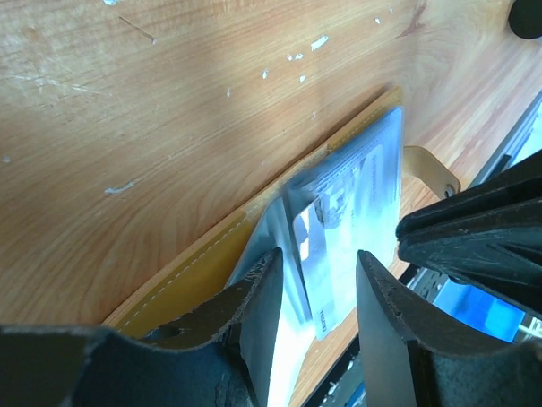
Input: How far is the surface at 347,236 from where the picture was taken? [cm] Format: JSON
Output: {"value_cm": 16.5}
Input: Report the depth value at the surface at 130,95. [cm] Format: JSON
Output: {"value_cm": 8.9}
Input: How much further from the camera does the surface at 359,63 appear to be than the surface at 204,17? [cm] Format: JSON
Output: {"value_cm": 5.6}
